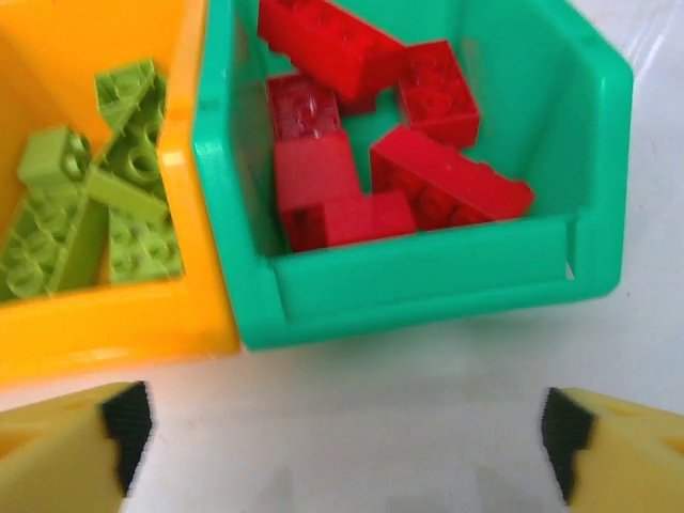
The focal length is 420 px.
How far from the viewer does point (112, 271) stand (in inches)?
6.86

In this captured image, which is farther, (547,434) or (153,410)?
(153,410)

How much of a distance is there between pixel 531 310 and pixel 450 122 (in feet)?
0.290

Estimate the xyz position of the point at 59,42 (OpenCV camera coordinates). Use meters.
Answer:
(-0.140, -0.107, 0.207)

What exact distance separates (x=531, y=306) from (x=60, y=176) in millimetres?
206

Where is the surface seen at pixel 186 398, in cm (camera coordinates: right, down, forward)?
(-5.8, 5.3, 15.8)

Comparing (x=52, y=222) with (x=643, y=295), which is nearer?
(x=643, y=295)

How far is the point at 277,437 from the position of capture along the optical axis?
5.73 inches

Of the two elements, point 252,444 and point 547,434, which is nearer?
point 547,434

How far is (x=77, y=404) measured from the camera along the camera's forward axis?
8.0 centimetres

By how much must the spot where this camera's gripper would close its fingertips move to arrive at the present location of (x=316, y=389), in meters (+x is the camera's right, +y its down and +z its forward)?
(-0.010, 0.015, 0.059)

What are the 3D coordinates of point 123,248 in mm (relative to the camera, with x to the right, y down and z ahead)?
(-94, -4, 182)

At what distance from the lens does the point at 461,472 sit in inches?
5.21

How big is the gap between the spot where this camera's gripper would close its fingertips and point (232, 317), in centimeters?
5.3

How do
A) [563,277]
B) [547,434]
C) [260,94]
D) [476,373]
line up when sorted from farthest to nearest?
[260,94] > [476,373] > [563,277] > [547,434]

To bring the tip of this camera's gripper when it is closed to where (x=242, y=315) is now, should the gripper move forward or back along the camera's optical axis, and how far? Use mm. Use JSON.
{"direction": "forward", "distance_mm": 34}

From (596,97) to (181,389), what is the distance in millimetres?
168

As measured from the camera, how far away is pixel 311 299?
129 millimetres

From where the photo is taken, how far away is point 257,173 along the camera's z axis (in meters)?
0.144

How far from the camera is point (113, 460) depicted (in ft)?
0.270

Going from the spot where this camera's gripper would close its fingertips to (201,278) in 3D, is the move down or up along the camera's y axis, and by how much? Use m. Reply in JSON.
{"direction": "up", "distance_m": 0.027}

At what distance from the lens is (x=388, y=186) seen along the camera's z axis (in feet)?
0.581

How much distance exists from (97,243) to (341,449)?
5.46 inches

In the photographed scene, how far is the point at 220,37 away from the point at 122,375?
0.133 metres

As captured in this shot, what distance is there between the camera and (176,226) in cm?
12.1

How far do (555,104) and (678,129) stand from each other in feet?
0.381

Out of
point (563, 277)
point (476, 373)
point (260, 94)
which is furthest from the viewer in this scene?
point (260, 94)
